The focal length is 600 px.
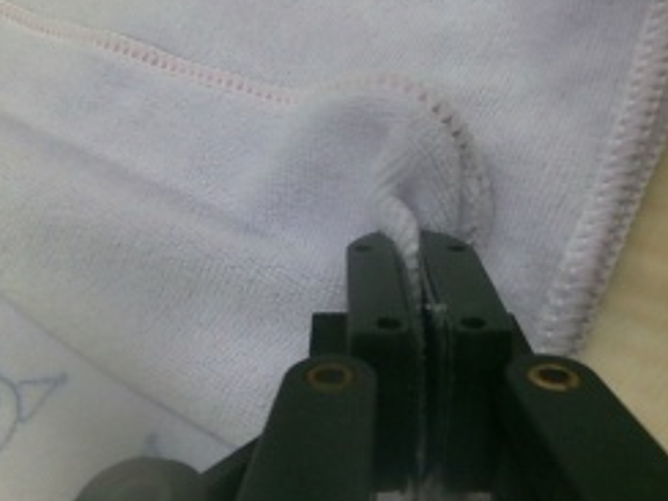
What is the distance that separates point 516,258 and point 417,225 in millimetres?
18

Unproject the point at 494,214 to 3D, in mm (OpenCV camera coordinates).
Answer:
(29, -6, 108)

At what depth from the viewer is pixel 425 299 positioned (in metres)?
0.09

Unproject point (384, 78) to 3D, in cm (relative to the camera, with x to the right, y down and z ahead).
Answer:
(1.1, -3.8, 12.9)

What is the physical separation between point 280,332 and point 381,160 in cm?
3.9

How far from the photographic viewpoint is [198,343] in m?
0.12

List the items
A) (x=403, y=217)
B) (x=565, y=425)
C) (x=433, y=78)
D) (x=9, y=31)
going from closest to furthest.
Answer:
(x=565, y=425), (x=403, y=217), (x=433, y=78), (x=9, y=31)

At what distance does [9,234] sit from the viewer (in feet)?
0.50

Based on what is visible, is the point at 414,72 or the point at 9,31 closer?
the point at 414,72

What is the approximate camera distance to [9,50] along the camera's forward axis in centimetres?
18.4

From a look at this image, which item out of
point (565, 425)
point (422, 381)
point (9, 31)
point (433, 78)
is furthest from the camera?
point (9, 31)

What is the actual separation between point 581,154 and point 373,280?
0.143ft

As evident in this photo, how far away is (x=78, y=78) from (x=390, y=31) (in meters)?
0.09

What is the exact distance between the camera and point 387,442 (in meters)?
0.08

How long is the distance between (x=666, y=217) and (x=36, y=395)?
13.0 cm

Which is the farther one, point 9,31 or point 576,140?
point 9,31

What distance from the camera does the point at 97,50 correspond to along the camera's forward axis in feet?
0.57

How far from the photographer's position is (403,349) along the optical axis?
0.248 feet

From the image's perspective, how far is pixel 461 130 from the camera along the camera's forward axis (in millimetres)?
115

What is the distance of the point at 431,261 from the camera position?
9.3 cm

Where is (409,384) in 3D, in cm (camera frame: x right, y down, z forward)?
(1.0, 1.7, 7.7)

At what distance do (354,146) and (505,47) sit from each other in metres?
0.04

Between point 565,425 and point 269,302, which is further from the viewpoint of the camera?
point 269,302
